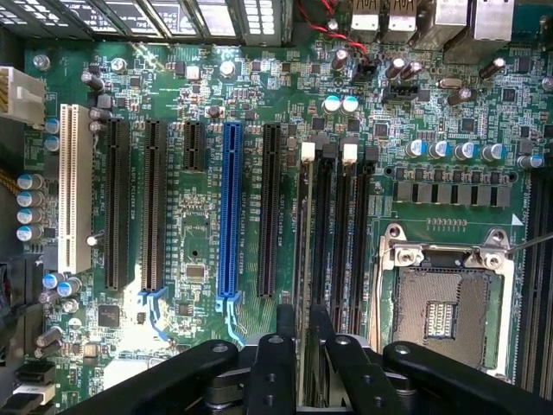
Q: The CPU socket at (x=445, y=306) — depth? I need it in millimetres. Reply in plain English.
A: The distance from the camera to the CPU socket at (x=445, y=306) is 183 millimetres.
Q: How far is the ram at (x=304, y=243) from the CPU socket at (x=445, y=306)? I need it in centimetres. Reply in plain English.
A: distance from the ram at (x=304, y=243) to the CPU socket at (x=445, y=306) is roughly 8.4 centimetres
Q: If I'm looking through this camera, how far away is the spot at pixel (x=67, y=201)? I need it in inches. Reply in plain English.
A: The range from the camera to the spot at pixel (x=67, y=201) is 6.8 inches.
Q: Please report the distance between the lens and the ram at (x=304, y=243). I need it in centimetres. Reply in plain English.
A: The z-distance from the camera to the ram at (x=304, y=243) is 18.3 centimetres.
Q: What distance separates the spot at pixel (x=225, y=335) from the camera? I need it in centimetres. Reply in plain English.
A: Looking through the camera, the spot at pixel (x=225, y=335) is about 18.8 centimetres away.
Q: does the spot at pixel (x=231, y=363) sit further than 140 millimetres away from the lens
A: No
